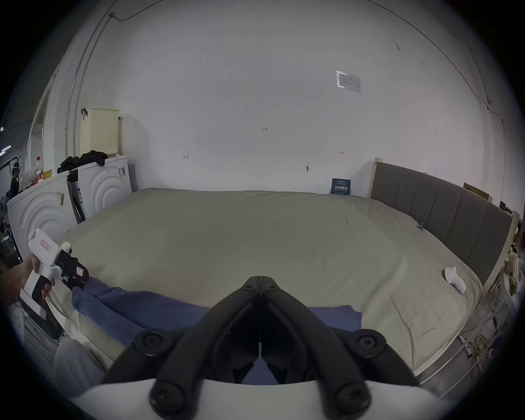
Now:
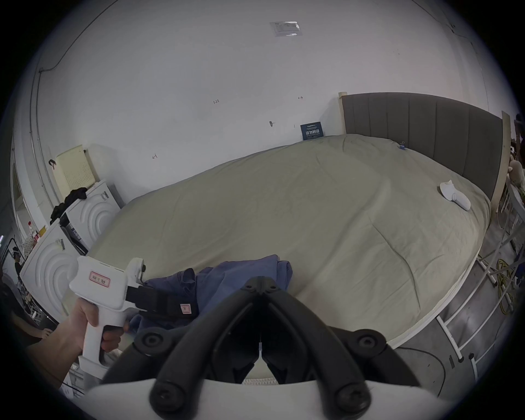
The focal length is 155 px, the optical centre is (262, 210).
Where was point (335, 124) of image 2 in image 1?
[363, 186]
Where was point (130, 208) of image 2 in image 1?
[143, 196]
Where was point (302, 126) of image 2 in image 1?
[333, 180]
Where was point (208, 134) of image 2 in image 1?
[246, 157]
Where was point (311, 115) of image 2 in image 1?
[344, 171]
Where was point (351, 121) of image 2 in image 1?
[379, 188]
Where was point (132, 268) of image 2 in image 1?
moved
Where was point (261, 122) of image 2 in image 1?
[299, 164]
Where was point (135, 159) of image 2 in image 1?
[166, 151]
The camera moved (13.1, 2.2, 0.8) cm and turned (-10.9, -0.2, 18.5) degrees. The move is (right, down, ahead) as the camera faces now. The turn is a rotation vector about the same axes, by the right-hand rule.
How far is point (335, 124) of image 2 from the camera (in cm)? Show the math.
In image 1: (363, 186)
Lens distortion: too large to triangulate
Estimated depth ≈ 106.4 cm
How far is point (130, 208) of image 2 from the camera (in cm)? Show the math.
In image 1: (143, 196)
Lens distortion: too large to triangulate
Estimated depth ≈ 90.6 cm
